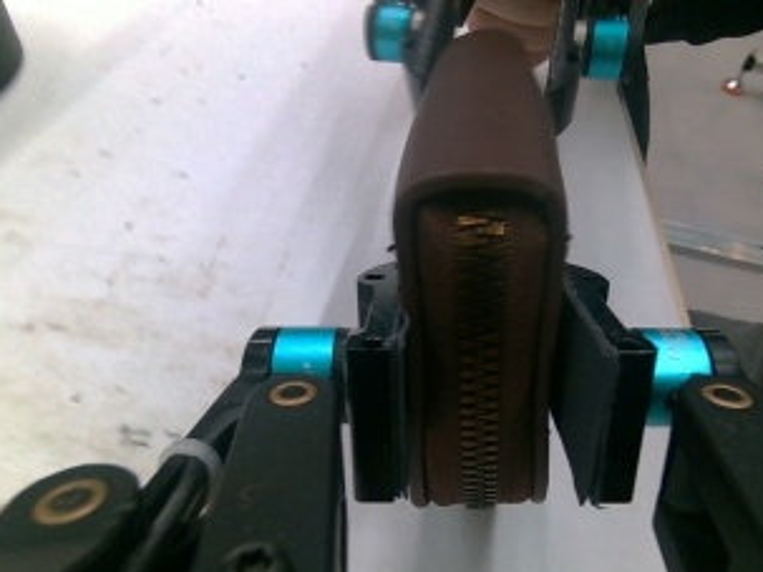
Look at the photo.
- width of the brown pouch in scene: 24 mm.
